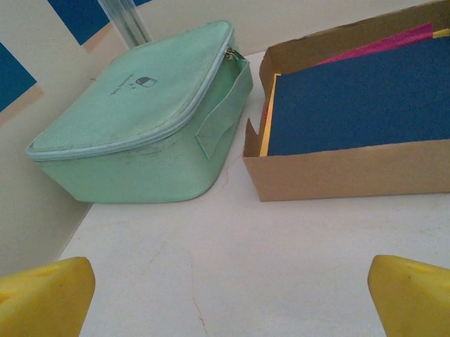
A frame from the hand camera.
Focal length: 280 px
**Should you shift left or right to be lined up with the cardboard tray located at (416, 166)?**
right

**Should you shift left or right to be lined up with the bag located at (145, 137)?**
left

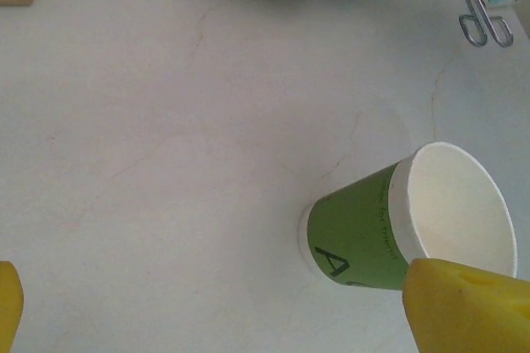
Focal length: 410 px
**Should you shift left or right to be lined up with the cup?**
right

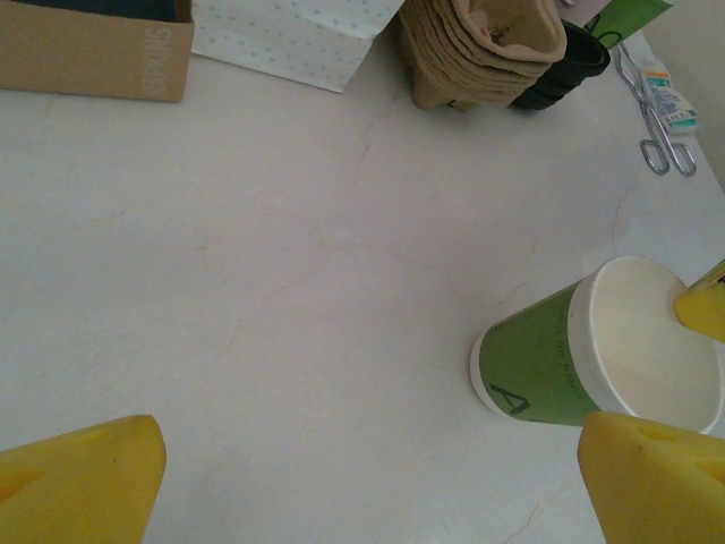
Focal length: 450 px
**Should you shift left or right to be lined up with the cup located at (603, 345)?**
right

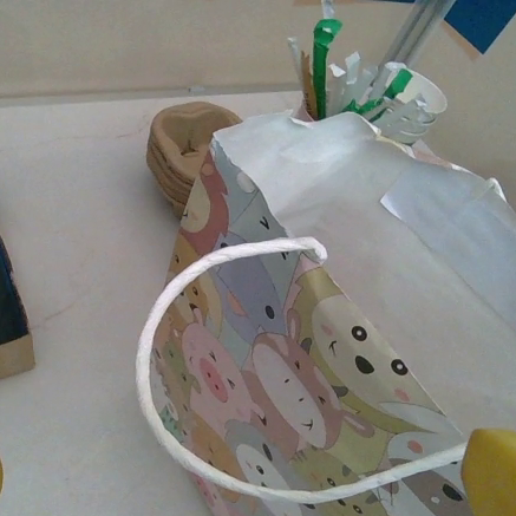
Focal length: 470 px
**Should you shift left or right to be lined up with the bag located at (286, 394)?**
right

